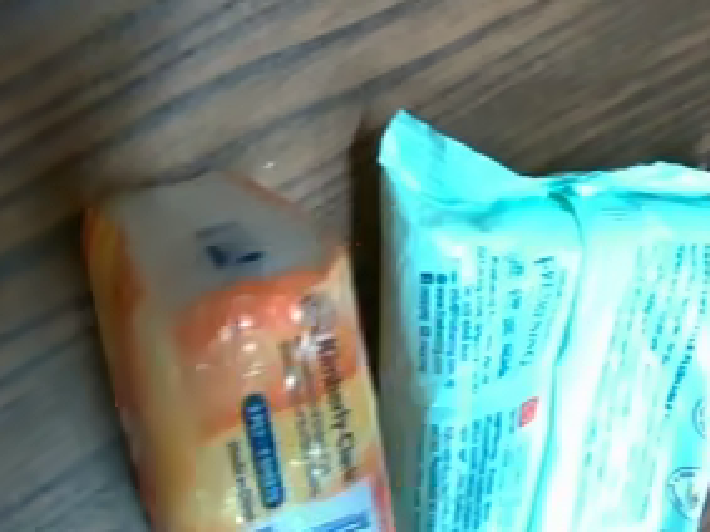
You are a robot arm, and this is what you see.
> Which object, pixel (33, 252) or pixel (593, 490), has more distance to the camera?
a) pixel (33, 252)
b) pixel (593, 490)
b
> Which of these two is further from the camera: pixel (681, 31), pixel (452, 151)?
a) pixel (681, 31)
b) pixel (452, 151)
a
